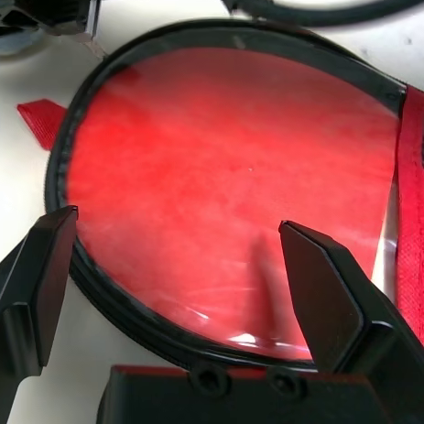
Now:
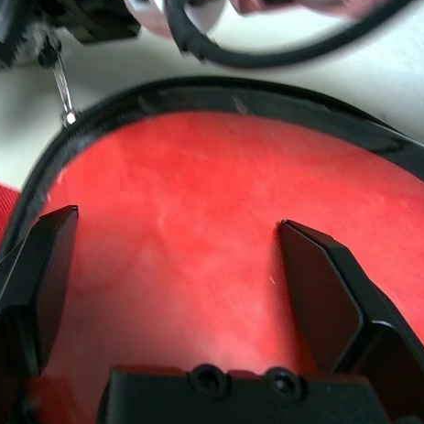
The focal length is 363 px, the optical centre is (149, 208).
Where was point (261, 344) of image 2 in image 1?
[246, 198]
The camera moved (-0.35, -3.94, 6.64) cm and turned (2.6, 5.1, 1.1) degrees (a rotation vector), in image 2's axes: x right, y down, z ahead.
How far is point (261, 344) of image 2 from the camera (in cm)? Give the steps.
Match in image 1: (246, 198)
Lens distortion: small
With the camera's turn undone = (246, 198) rotated by (-2.6, -5.1, -1.1) degrees = (212, 213)
Shift in y = 213 - 344 = -131 px
Pixels from centre = 213 - 208 = 5 px
Depth = (focal length · move down - pixels from centre · move ahead) / shift = (363 · (-3.94) - 5 · 6.64) / (-131) = (-1430.22 - 33.2) / (-131) = -1463.42 / (-131) = 11.2 cm
